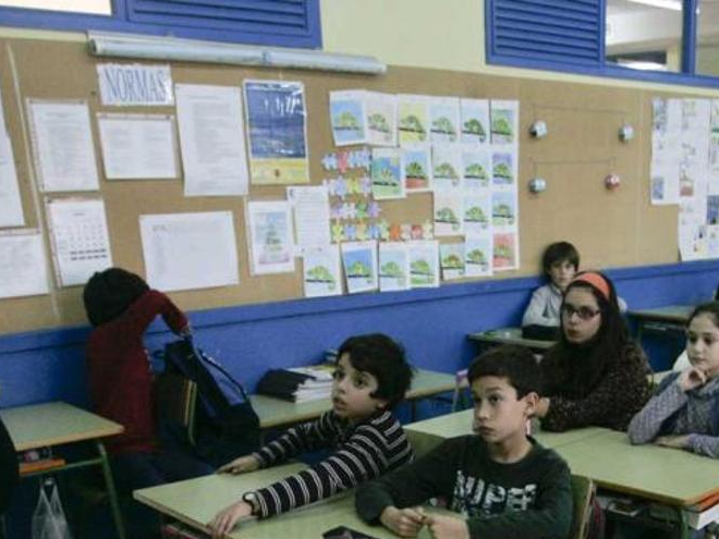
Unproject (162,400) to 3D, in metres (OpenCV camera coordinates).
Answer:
(-0.78, 0.52, 2.91)

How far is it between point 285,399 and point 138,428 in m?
0.67

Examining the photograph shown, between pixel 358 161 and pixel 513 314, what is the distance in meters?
1.48

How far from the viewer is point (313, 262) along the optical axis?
12.0 feet

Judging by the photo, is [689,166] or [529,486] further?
[689,166]

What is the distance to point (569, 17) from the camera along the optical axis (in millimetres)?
4658

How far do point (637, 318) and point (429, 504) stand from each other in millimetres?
3600

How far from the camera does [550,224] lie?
468cm

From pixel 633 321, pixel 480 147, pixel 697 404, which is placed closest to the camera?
pixel 697 404

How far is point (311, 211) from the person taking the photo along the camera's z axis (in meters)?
3.65

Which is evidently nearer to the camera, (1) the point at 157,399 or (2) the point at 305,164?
(1) the point at 157,399

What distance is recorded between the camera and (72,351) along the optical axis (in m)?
2.96

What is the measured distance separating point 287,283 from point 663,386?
177 cm

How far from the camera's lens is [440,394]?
3509mm

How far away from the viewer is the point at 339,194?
12.3 ft

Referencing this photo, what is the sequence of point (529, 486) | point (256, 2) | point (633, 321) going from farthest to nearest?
point (633, 321)
point (256, 2)
point (529, 486)

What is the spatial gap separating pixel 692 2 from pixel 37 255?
4.74 metres

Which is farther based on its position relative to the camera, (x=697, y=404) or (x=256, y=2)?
(x=256, y=2)

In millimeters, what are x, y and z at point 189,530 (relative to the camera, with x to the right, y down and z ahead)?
(-460, 706, 1975)

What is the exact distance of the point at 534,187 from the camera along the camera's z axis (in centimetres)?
453

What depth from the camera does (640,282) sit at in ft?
17.1

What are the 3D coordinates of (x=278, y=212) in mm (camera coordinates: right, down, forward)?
(-392, -273, 3545)

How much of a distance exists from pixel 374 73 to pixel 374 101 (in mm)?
142
